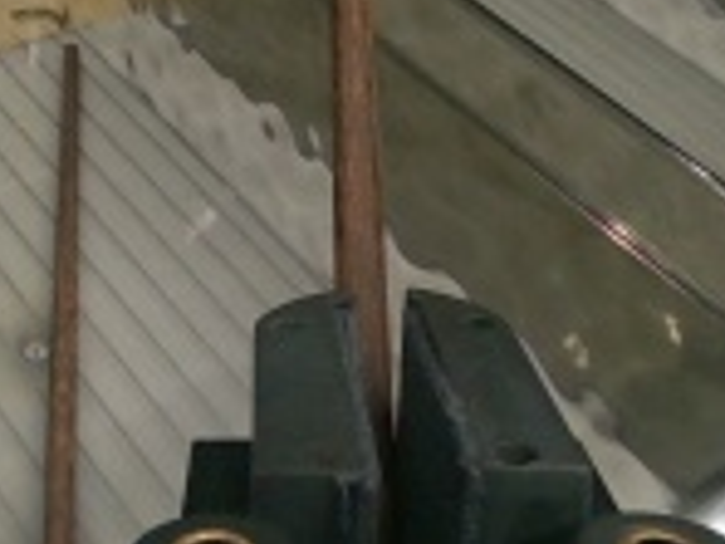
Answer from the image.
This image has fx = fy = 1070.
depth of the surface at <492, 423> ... 0.08 meters.
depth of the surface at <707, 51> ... 0.38 meters.
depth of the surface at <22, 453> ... 0.23 meters.
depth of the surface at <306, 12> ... 0.24 meters.
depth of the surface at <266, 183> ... 0.28 meters.
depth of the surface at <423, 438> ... 0.09 meters.
